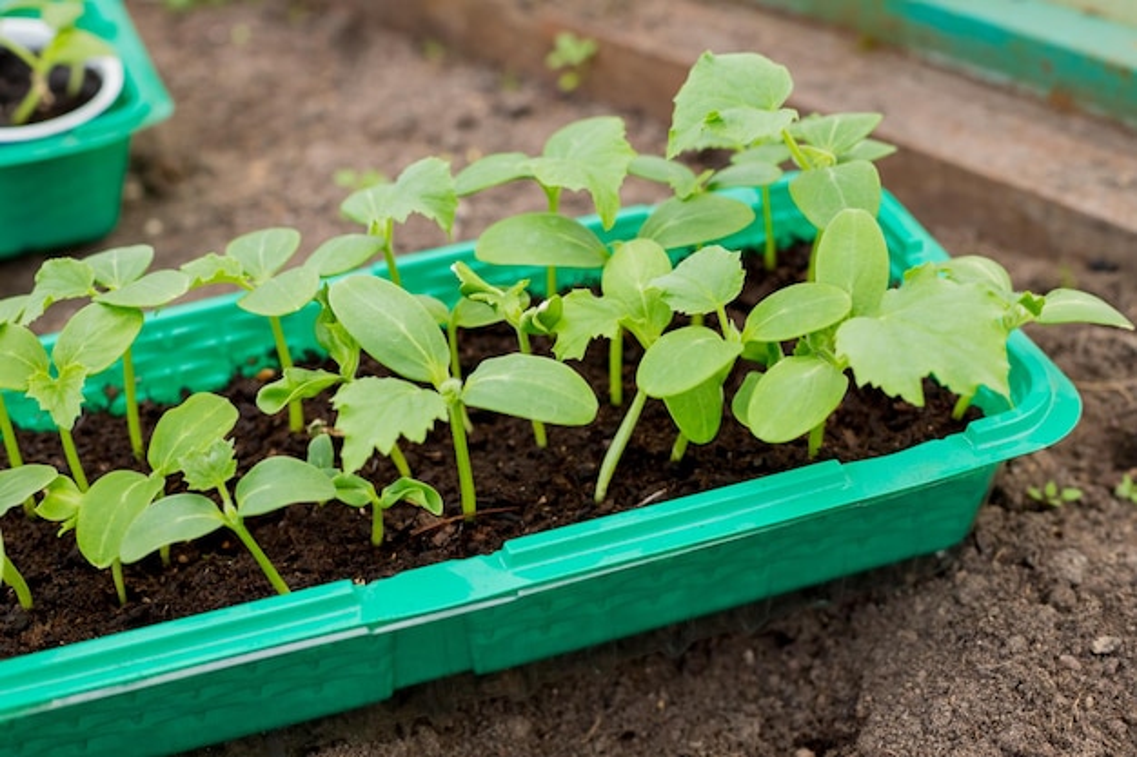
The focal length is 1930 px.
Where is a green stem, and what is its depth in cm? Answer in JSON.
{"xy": [464, 462], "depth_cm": 60.9}
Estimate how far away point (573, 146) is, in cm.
63.9
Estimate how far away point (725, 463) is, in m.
0.638
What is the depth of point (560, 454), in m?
0.651
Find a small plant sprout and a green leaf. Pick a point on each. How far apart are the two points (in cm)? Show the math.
Small plant sprout: pixel (444, 391), depth ≈ 57.4 cm
Green leaf: pixel (930, 340), depth ≈ 55.7 cm
Offset in the image plane ≈ 14.2 cm
Depth offset = 57.4 - 55.7 = 1.7 cm
Straight-line distance = sqrt(offset in the image plane^2 + depth offset^2) = sqrt(14.2^2 + 1.7^2) = 14.3 cm
